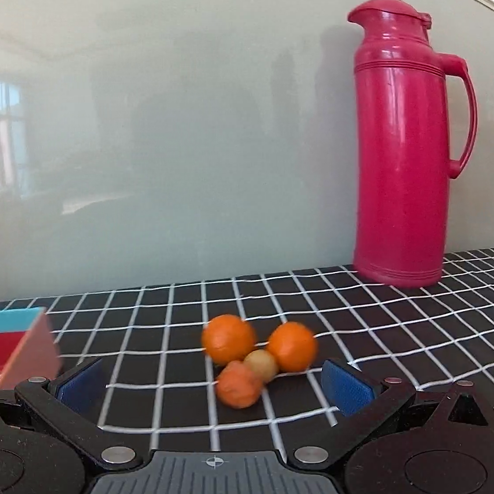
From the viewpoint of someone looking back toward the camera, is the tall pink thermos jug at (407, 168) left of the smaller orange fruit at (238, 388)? yes
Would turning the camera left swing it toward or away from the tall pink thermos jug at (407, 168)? away from
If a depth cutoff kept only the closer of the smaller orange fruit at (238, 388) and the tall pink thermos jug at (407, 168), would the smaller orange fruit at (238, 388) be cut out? no
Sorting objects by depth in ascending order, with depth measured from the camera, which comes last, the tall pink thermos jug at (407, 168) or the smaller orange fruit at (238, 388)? the tall pink thermos jug
